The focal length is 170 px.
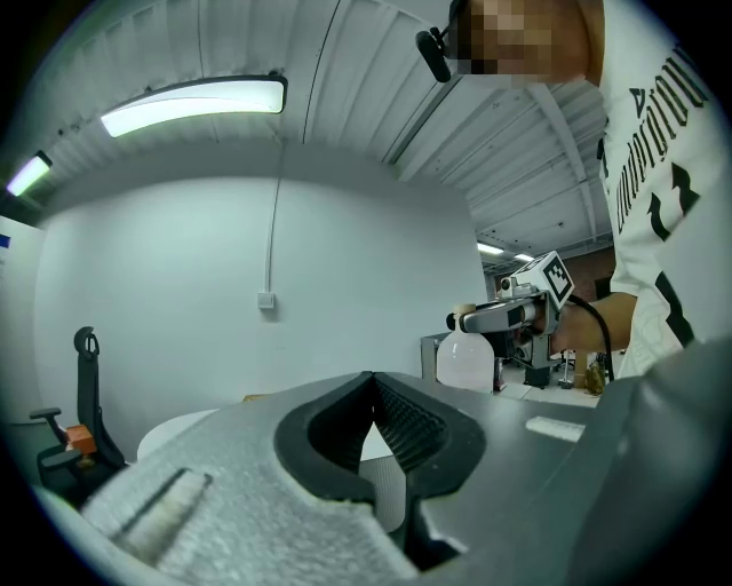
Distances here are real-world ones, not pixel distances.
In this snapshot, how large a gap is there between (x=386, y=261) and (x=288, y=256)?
668 mm

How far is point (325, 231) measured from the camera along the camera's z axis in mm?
1110

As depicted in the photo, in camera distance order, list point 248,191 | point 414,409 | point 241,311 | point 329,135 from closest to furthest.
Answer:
point 414,409 → point 241,311 → point 248,191 → point 329,135

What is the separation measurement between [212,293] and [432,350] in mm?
1457

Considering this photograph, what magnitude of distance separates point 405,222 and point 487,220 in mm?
2227

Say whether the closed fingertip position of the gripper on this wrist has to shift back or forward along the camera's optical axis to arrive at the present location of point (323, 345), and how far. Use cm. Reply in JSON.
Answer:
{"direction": "forward", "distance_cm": 88.8}

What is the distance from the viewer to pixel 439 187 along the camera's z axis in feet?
5.501

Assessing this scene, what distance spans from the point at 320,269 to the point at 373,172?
1.019m

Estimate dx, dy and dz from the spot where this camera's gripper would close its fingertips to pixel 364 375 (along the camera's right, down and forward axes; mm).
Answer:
(-10, 0, -8)

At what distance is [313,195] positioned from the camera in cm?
111.6

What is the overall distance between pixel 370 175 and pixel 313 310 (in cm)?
121.0

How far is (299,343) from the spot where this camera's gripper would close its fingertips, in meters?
0.969

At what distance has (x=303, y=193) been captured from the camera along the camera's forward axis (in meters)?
1.088

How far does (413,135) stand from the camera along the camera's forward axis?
45.69 inches

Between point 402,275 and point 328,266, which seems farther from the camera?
point 402,275

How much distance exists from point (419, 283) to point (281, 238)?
1.042m

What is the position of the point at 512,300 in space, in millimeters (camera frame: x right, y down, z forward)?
(219, 15, 217)

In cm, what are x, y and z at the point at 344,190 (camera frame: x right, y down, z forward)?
(-18.0, -77.0, 121.4)

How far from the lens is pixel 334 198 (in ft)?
3.843

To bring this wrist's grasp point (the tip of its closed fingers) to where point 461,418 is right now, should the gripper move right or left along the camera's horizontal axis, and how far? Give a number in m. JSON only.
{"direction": "right", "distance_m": 0.027}

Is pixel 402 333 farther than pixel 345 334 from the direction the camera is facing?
Yes

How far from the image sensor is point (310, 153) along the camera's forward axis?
1.153 m

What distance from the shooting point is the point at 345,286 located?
1.107 m

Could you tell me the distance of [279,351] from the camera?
89.9cm

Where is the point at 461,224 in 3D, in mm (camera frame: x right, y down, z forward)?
(1022, -720, 1694)

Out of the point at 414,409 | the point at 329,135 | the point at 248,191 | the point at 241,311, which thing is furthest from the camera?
the point at 329,135

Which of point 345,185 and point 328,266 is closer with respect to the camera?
point 328,266
